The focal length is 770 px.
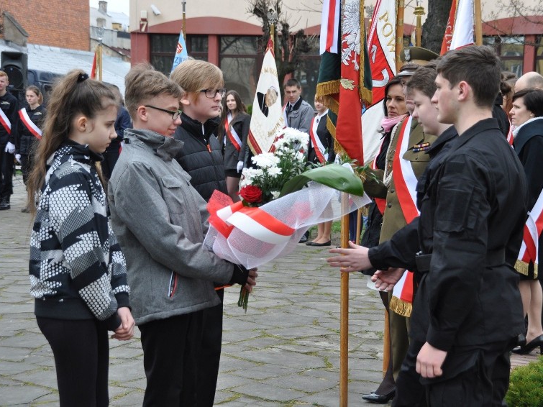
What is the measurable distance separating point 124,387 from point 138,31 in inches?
1110

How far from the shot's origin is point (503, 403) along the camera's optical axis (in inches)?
124

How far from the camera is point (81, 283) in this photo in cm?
308

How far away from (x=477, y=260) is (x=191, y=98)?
6.12ft

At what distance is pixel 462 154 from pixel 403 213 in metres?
1.55

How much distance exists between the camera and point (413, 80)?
12.5 feet

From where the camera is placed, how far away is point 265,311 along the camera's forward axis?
23.8 feet

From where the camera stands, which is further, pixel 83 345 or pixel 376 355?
pixel 376 355

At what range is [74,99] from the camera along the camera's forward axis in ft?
10.7

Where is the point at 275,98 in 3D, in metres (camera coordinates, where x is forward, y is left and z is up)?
(12.49, -0.06, 1.69)

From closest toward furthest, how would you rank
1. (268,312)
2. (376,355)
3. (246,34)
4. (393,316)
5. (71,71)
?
(71,71)
(393,316)
(376,355)
(268,312)
(246,34)

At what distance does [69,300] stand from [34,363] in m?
2.70

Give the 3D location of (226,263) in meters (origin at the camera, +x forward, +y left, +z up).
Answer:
(3.58, 0.21, -0.28)

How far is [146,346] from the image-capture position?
3593 mm

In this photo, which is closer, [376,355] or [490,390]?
[490,390]

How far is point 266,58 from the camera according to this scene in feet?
43.1

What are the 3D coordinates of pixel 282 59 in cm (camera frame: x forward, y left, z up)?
(2451, -34, 456)

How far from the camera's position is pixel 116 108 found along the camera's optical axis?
3.35 m

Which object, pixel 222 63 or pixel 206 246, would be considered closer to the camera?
pixel 206 246

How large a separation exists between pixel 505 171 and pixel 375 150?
12.0ft

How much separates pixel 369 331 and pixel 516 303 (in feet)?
12.6

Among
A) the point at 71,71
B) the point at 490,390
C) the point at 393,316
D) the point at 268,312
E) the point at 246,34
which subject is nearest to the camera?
the point at 490,390

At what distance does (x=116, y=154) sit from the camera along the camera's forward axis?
12.2 m
